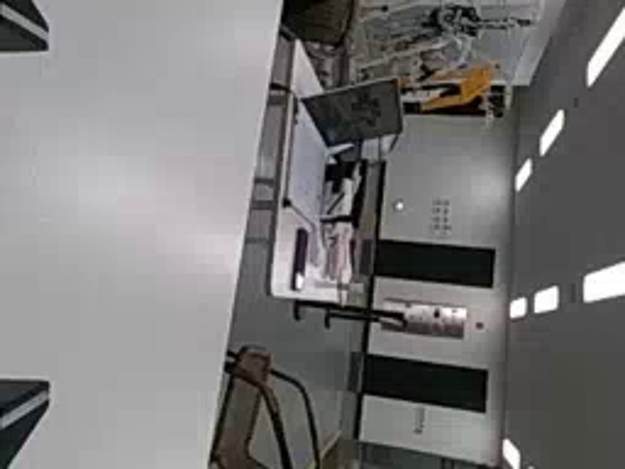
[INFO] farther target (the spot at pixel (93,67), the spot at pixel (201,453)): spot at pixel (201,453)
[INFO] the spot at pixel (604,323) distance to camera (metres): 5.02
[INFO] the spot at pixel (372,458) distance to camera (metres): 9.78
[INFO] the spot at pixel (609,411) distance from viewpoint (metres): 4.71
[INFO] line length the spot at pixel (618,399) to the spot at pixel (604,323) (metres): 0.74
